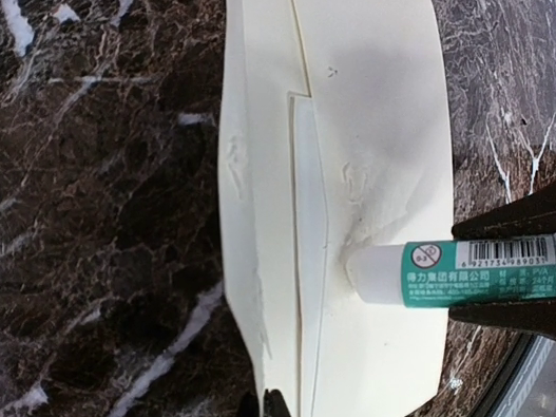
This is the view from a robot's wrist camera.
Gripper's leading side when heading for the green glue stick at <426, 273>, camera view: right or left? Right.
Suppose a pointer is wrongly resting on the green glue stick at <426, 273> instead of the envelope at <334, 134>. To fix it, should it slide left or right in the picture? Left.
